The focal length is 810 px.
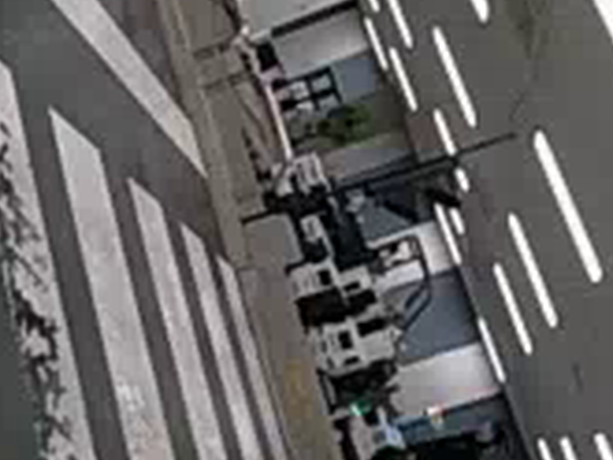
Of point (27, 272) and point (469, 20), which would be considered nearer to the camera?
point (27, 272)

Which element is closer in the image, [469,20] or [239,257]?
[239,257]

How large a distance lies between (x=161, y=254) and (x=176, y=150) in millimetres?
1637

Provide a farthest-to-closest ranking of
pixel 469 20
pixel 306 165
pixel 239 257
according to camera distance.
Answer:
pixel 306 165 → pixel 469 20 → pixel 239 257

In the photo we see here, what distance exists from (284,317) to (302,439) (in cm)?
133.7

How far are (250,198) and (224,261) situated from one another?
4.218 feet

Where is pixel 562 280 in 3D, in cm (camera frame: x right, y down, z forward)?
(230.0, 46.4, 760.2)

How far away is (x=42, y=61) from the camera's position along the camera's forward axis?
3608 millimetres

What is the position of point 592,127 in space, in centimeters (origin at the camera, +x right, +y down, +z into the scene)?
(180.7, -64.9, 540.8)

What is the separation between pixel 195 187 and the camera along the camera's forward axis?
6.30m

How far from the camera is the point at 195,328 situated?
187.45 inches

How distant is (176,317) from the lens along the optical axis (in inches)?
173.32

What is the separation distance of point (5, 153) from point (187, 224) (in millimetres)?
2700

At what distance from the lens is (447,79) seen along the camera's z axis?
32.241 ft

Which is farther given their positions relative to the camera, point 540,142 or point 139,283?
point 540,142

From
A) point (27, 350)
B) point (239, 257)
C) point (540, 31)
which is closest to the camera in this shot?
point (27, 350)

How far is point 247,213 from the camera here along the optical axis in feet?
24.10

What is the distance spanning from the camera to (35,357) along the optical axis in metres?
2.53

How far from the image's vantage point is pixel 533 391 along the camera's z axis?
37.436ft

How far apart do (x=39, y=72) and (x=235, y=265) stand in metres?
3.51

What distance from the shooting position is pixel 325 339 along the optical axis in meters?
9.33

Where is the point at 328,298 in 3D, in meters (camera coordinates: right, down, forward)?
(0.231, 0.805, 9.466)

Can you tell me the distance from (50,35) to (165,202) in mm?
1472
